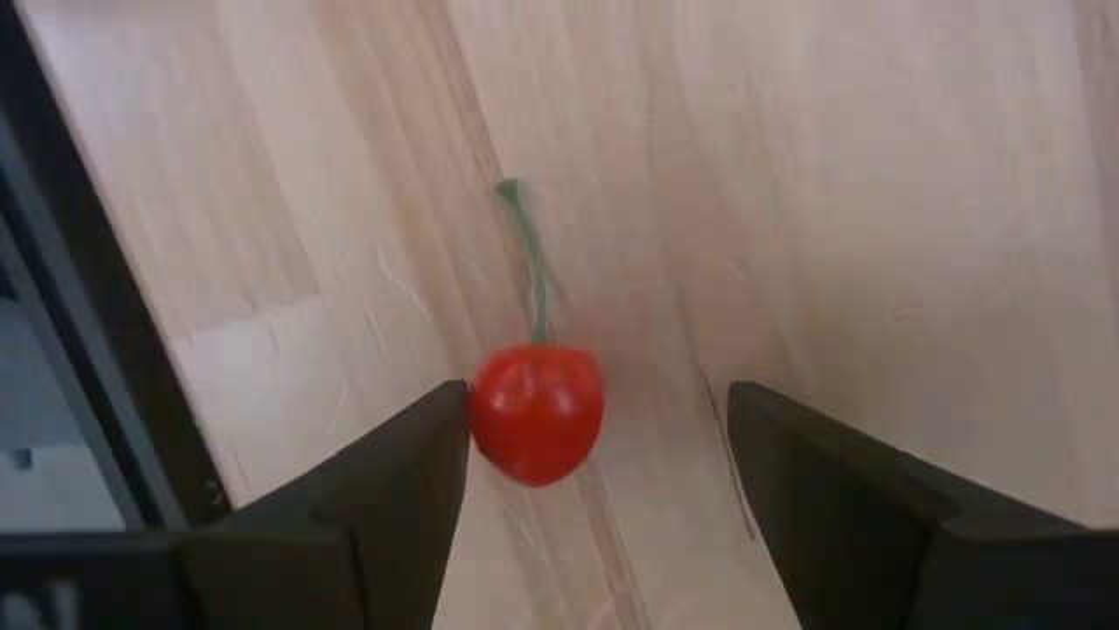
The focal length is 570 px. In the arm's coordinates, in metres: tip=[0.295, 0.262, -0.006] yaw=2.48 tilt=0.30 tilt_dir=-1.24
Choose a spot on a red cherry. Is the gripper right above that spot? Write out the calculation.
Red cherry: pixel (537, 403)
Spot straight below the gripper: (612, 409)
Error right in the picture: about -0.011 m
Error up in the picture: about 0.005 m
Picture right, in the arm's axes = (cos(yaw), sin(yaw)) = (cos(2.48), sin(2.48)) = (-0.789, 0.614)
Picture up, in the arm's axes = (-sin(yaw), cos(yaw)) = (-0.614, -0.789)
Move = error right * picture right + error up * picture up = -0.011 * (-0.789, 0.614) + 0.005 * (-0.614, -0.789) = (0.006, -0.011) m
Target = tip + move = (0.295, 0.262) + (0.006, -0.011) = (0.301, 0.251) m
Length of the move = sqrt(0.006^2 + (-0.011)^2) = 0.013 m
Lined up (within 0.02 m)? 0.013 < 0.02, so yes
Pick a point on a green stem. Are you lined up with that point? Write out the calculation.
Green stem: pixel (511, 184)
Spot straight below the gripper: (612, 409)
Error right in the picture: about -0.022 m
Error up in the picture: about 0.043 m
Picture right, in the arm's axes = (cos(yaw), sin(yaw)) = (cos(2.48), sin(2.48)) = (-0.789, 0.614)
Picture up, in the arm's axes = (-sin(yaw), cos(yaw)) = (-0.614, -0.789)
Move = error right * picture right + error up * picture up = -0.022 * (-0.789, 0.614) + 0.043 * (-0.614, -0.789) = (-0.009, -0.047) m
Target = tip + move = (0.295, 0.262) + (-0.009, -0.047) = (0.286, 0.215) m
Length of the move = sqrt((-0.009)^2 + (-0.047)^2) = 0.048 m
Lined up (within 0.02 m)? 0.048 >= 0.02, so no
